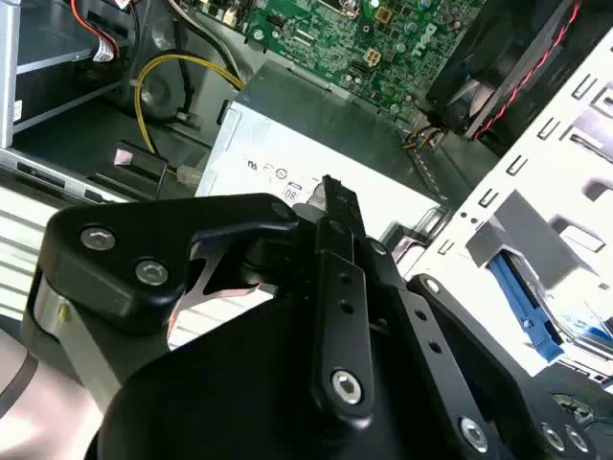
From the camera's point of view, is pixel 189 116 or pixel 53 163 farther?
pixel 189 116

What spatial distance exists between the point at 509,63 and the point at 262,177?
0.487 feet

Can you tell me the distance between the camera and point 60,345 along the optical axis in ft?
0.270

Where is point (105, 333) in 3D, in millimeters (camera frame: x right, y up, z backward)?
(-38, -20, -71)

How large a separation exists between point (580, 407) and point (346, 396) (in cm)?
237.0

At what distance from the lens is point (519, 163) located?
194mm

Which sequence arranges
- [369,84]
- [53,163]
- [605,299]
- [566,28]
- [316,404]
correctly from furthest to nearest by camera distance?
[605,299] > [369,84] > [53,163] > [566,28] > [316,404]

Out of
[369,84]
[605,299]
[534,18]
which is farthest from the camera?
[605,299]

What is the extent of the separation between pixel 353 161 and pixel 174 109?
0.704 ft

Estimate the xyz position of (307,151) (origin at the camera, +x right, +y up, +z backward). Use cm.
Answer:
(0.1, 4.2, -21.1)

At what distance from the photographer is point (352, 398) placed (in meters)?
0.063

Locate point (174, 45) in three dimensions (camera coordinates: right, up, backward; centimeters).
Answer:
(-11.1, 15.5, -32.1)

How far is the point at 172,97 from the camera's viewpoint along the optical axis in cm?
34.5

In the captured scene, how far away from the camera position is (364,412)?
6.2 cm

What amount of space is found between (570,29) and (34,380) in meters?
0.517

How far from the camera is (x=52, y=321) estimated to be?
79 mm

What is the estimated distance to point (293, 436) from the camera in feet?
0.201

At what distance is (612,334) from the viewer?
0.335 m

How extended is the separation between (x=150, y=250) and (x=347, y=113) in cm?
25.2

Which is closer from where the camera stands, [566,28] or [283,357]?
[283,357]

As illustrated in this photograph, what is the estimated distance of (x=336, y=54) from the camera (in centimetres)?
31.2

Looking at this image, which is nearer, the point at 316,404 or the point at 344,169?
the point at 316,404

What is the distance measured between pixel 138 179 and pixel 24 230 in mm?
81
